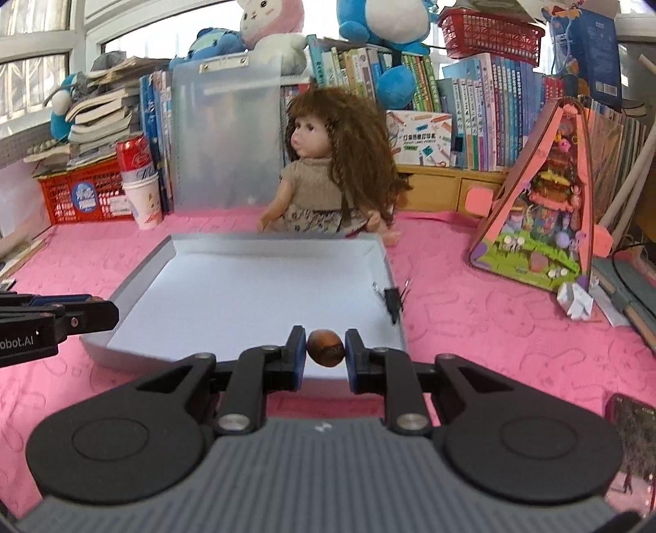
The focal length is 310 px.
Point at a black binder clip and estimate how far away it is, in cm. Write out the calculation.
Position in the image: (392, 297)
Edge pixels: (391, 288), (393, 325)
Size in pixels = √((393 - 391)² + (325 - 288)²) = 37 px
Actual size ≈ 3.6 cm
Distance from the camera = focal length · actual size / size in pixels = 310 · 3.6 / 37 = 30.2 cm
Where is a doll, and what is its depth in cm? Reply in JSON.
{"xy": [340, 184], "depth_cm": 43.1}
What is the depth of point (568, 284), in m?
0.293
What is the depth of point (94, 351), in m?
0.221
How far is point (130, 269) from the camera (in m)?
0.393
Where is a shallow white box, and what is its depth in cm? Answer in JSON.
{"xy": [222, 294], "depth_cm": 33.9}
